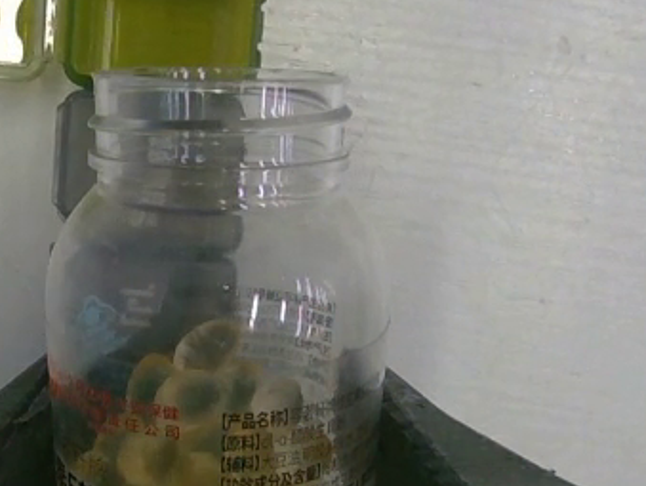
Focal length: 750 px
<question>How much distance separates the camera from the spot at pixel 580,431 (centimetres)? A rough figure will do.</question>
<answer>19 cm.</answer>
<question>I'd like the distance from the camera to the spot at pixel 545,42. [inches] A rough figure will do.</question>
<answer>Looks like 7 in.</answer>
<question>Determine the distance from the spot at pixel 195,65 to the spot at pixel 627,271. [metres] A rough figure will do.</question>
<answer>Around 0.11 m, point to point.</answer>
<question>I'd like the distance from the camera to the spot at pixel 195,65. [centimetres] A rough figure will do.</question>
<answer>It's roughly 15 cm from the lens.</answer>
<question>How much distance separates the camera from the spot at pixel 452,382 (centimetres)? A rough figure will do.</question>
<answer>Approximately 18 cm.</answer>
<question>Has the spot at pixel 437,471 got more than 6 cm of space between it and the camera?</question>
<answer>Yes</answer>
